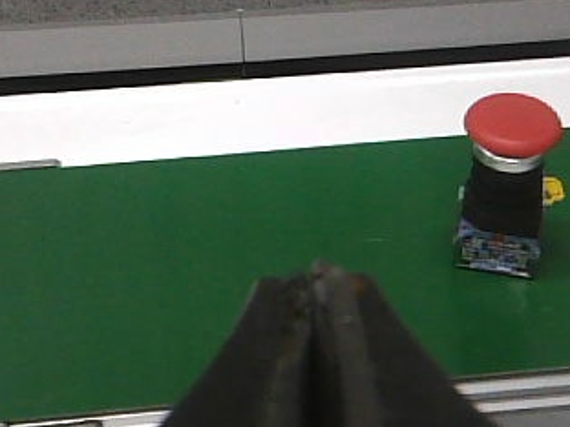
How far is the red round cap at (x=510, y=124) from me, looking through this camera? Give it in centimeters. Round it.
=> 37 centimeters, roughly.
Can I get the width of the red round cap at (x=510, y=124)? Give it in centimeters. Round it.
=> Around 4 centimeters, I'd say.
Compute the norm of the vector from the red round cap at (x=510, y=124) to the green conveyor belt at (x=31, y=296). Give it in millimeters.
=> About 215 millimeters apart.
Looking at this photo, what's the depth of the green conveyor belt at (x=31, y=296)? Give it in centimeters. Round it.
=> Roughly 39 centimeters.
